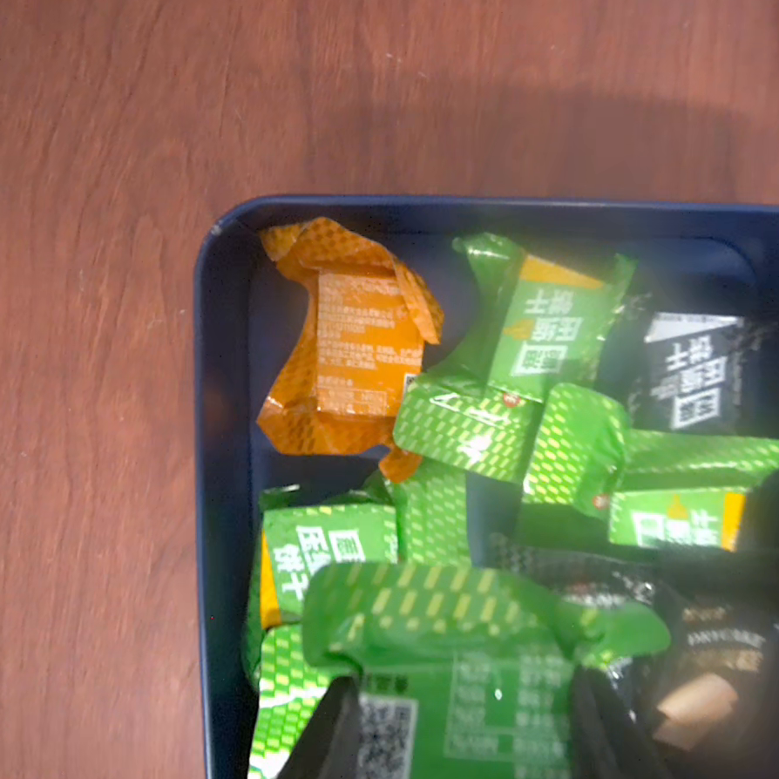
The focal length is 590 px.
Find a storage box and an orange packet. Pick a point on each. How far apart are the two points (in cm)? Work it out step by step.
Storage box: pixel (777, 266), depth: about 20.6 cm
Orange packet: pixel (376, 316), depth: about 18.7 cm
Offset across the image: about 13.9 cm
Depth offset = 20.6 - 18.7 = 1.9 cm
Straight-line distance = sqrt(offset across the image^2 + depth offset^2) = sqrt(13.9^2 + 1.9^2) = 14.0 cm
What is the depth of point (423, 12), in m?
0.204
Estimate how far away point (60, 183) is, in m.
0.193
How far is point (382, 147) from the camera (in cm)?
20.4
